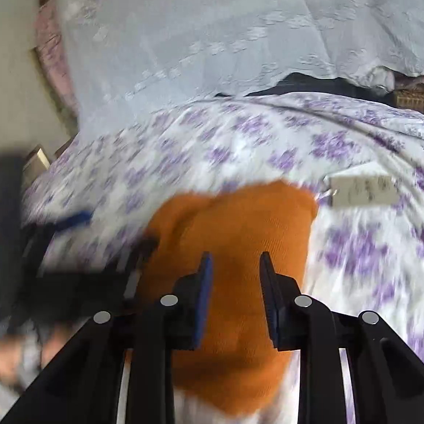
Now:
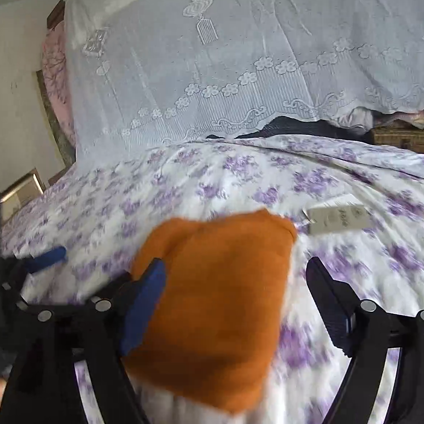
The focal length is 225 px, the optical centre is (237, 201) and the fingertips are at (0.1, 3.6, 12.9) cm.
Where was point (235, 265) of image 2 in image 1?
[249, 245]
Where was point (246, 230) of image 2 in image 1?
[261, 204]
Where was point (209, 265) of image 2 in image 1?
[221, 245]
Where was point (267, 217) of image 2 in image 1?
[284, 188]
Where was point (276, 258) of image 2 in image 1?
[295, 238]
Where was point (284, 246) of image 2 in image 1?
[304, 223]
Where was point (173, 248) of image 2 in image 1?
[181, 224]
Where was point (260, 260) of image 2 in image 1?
[280, 241]
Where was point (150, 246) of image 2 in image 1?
[156, 224]
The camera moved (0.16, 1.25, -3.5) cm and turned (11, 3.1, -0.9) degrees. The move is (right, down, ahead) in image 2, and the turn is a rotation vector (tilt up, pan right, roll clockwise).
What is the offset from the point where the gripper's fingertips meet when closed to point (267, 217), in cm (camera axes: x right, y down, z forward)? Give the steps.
Same point in image 1: (284, 188)
Lens distortion: small
Corrected for the turn = (284, 188) rotated by (-11, -3.1, 0.9) degrees = (272, 232)
Shift in y = 232 − 217 = 15 px
Pixels from centre = 232 − 201 = 31 px
Depth = (focal length × move down − pixels from centre × move ahead) ÷ shift = (225 × 1.25 − 31 × (-3.5)) ÷ 15 = (281.25 − (-108.5)) ÷ 15 = 389.75 ÷ 15 = 26.0 cm
Right of the camera = (x − centre x) × depth ÷ focal length = (267 − 237) × 26.0 ÷ 225 = 3.5 cm
Down from the camera = (y − centre y) × depth ÷ focal length = (217 − 201) × 26.0 ÷ 225 = 1.8 cm
From the fingertips = (right, down, depth) − fingertips = (3.5, 1.8, 26.0) − (0.1, 3.6, 12.9) = (3.4, -1.8, 13.1) cm
If I closed now, would that point be between the fingertips? no
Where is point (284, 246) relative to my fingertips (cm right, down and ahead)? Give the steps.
Same point in image 1: (304, 223)
Lens distortion: small
Corrected for the turn = (304, 223) rotated by (-11, -3.1, 0.9) degrees = (293, 268)
Shift in y = 268 − 246 = 22 px
Pixels from centre = 268 − 201 = 67 px
Depth = (focal length × move down − pixels from centre × move ahead) ÷ shift = (225 × 1.25 − 67 × (-3.5)) ÷ 22 = (281.25 − (-234.5)) ÷ 22 = 515.75 ÷ 22 = 23.4 cm
Right of the camera ≈ 5.1 cm
Down from the camera ≈ 4.7 cm
From the fingertips = (right, down, depth) − fingertips = (5.1, 4.7, 23.4) − (0.1, 3.6, 12.9) = (5.0, 1.1, 10.5) cm
If I closed now, would that point be between the fingertips? no
